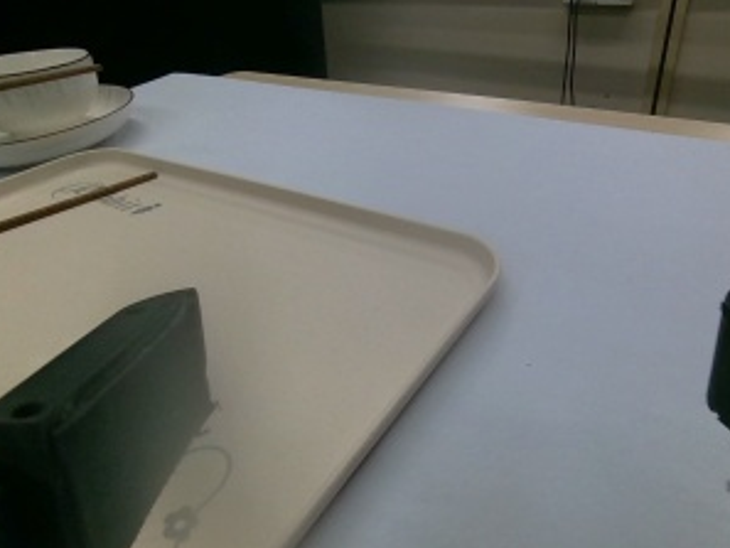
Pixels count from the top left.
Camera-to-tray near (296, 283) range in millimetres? 279 mm.
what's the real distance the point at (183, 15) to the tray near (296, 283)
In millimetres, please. 1064 mm.
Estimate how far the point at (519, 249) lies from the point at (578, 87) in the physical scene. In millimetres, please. 1332 mm.
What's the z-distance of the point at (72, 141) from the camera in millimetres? 459 mm.
